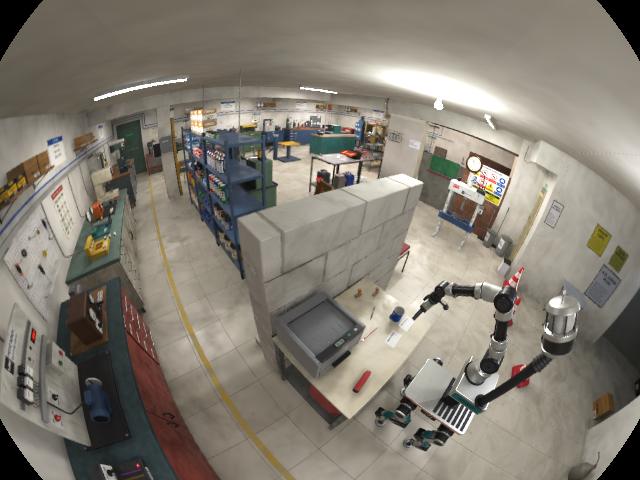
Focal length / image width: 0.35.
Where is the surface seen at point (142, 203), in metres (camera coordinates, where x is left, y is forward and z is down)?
(4.381, 4.173, -0.901)

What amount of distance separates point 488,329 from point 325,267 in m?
2.609

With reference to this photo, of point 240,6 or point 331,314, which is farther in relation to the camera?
point 331,314

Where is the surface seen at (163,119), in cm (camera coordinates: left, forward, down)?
(334.4, 339.1, -257.5)

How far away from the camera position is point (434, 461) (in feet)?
3.303

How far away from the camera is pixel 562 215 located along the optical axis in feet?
6.338

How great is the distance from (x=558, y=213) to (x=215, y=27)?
453.5 centimetres

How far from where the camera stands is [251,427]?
1282mm

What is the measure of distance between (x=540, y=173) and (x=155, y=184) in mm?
9657

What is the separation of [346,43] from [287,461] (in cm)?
300.5

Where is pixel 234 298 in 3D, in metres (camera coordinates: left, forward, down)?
(1.010, 2.415, 0.691)

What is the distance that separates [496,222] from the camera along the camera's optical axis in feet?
12.557

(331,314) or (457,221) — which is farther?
(457,221)

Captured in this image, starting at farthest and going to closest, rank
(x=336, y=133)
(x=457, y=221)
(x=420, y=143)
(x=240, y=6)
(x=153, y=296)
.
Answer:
1. (x=336, y=133)
2. (x=420, y=143)
3. (x=457, y=221)
4. (x=153, y=296)
5. (x=240, y=6)

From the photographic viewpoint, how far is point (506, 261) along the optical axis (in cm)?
307.5

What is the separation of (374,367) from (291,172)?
19.594 feet

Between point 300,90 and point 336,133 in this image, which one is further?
point 336,133

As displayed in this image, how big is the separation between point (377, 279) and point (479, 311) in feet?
6.003

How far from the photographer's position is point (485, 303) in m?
2.583

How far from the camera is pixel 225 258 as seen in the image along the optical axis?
2.971m

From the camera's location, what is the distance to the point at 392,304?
157.5cm

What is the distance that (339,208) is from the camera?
117.7 centimetres

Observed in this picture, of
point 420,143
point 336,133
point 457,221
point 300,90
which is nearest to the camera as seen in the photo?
point 457,221
